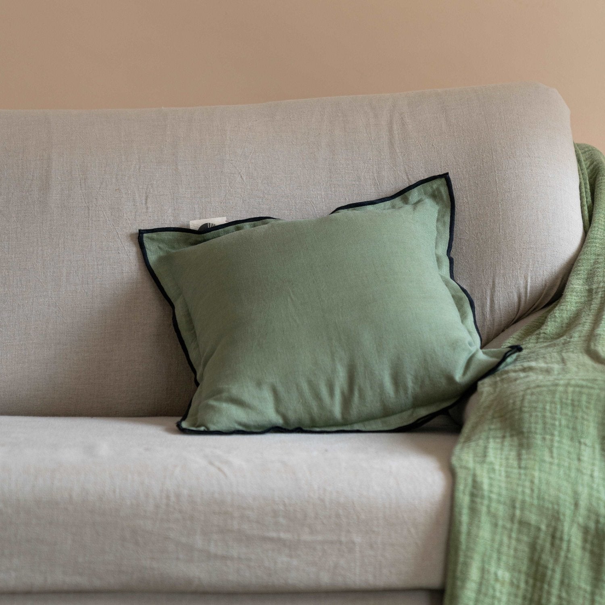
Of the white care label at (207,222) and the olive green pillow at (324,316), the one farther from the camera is the white care label.
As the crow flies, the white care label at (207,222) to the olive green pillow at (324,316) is 0.302 metres.
